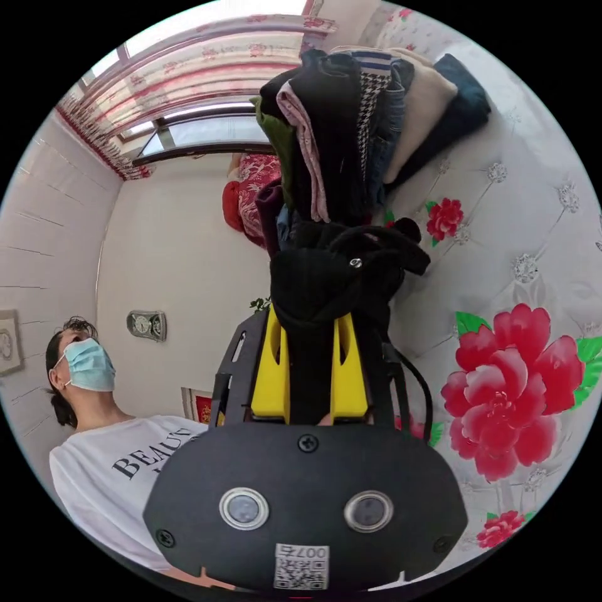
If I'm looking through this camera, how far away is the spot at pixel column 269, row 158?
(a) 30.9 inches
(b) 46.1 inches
b
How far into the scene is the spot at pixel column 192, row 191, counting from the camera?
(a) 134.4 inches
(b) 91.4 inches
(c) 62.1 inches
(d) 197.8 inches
c
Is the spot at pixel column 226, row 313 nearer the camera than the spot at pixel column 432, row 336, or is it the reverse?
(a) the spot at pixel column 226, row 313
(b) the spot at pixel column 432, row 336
b
